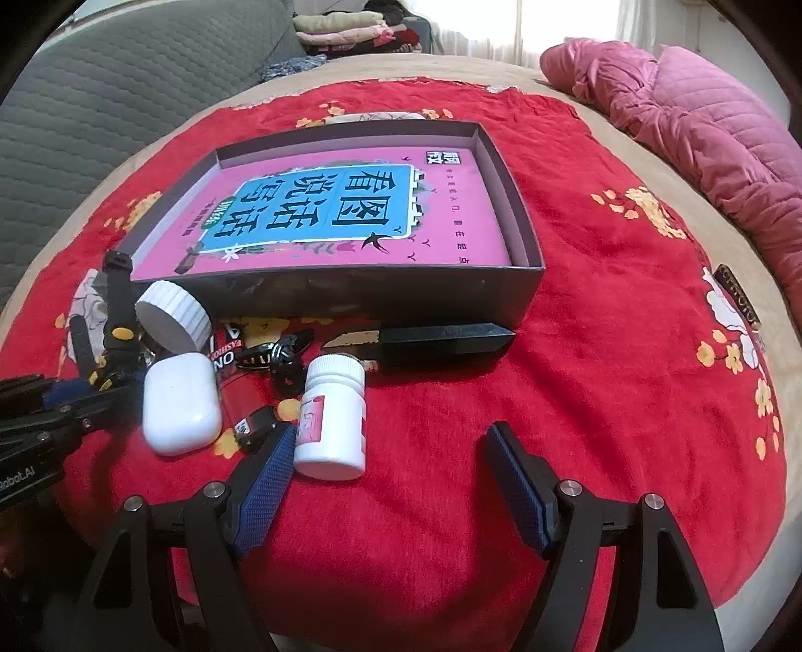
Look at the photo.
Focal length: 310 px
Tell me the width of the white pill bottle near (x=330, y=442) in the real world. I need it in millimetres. 25
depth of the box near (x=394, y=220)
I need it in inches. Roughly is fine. 8
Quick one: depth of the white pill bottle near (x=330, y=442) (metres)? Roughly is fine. 0.10
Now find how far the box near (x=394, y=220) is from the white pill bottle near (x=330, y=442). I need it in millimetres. 149
